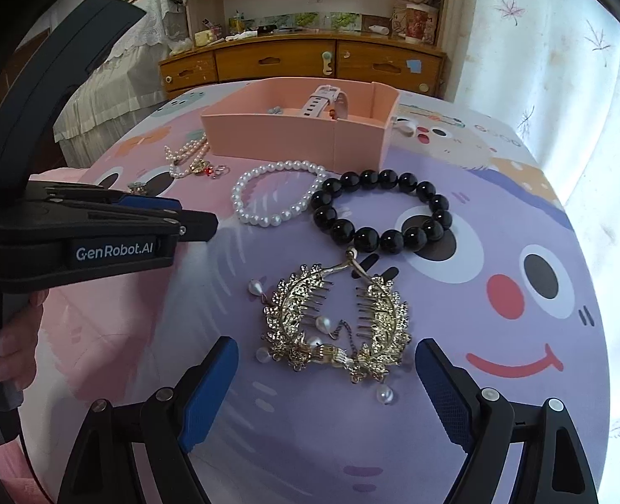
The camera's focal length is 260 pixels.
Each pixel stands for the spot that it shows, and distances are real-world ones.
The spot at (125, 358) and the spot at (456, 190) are 11.0 inches apart.
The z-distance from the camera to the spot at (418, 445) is 3.5 inches.
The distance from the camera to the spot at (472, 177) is 8.2 inches.
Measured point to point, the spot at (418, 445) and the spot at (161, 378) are 5.4 inches apart.
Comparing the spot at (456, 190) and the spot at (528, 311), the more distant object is the spot at (456, 190).
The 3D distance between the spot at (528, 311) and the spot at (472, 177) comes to 5.6 inches.
